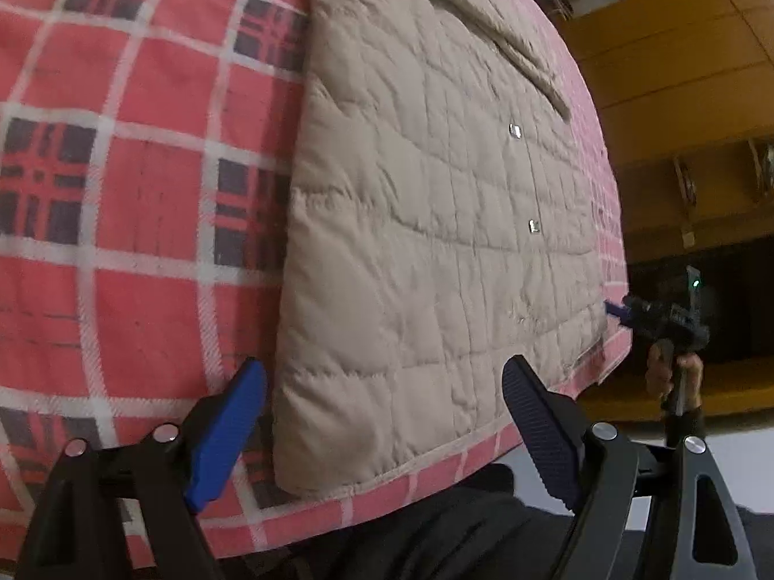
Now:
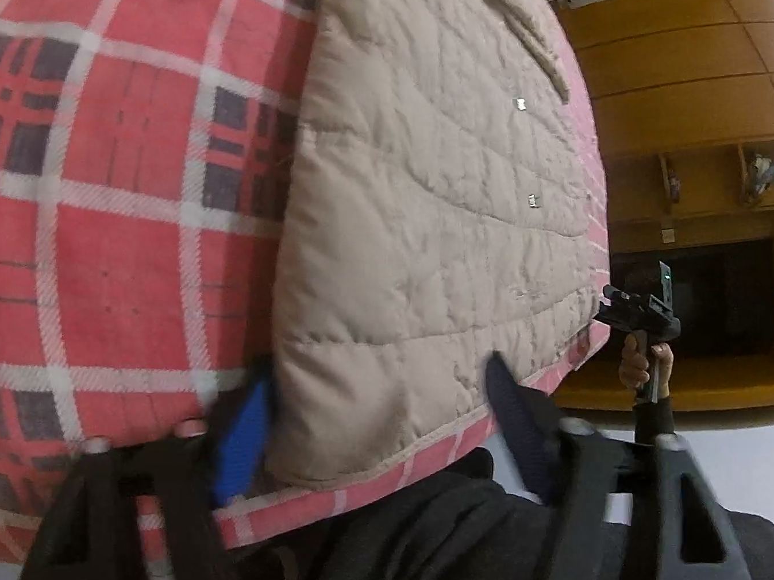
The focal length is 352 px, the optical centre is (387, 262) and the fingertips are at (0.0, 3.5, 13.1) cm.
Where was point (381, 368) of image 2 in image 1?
[371, 396]
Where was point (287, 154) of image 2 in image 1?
[283, 215]
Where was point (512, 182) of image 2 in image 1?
[509, 210]
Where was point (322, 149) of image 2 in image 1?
[311, 210]
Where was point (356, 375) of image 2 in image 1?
[348, 402]
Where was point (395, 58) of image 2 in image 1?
[377, 114]
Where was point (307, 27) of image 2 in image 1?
[297, 90]
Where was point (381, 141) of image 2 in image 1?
[364, 197]
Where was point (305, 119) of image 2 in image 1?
[296, 184]
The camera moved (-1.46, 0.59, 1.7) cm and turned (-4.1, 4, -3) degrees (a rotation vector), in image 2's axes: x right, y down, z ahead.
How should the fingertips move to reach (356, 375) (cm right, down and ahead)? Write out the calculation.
In image 1: (348, 402)
Lens distortion: too large to triangulate
Depth ≈ 11.7 cm
Right of the camera ≈ -1.1 cm
Down from the camera ≈ 3.9 cm
Offset = (right, down, depth) − fingertips = (-1.1, 3.9, 11.7) − (0.0, 3.5, 13.1) = (-1.1, 0.4, -1.4) cm
Would the fingertips close on that exact spot? yes
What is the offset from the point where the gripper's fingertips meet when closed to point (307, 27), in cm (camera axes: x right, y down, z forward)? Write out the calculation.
In image 1: (297, 90)
Lens distortion: too large to triangulate
Depth ≈ 12.5 cm
Right of the camera ≈ -3.4 cm
Down from the camera ≈ -10.2 cm
Offset = (right, down, depth) − fingertips = (-3.4, -10.2, 12.5) − (0.0, 3.5, 13.1) = (-3.4, -13.7, -0.6) cm
Would the fingertips close on that exact spot? no
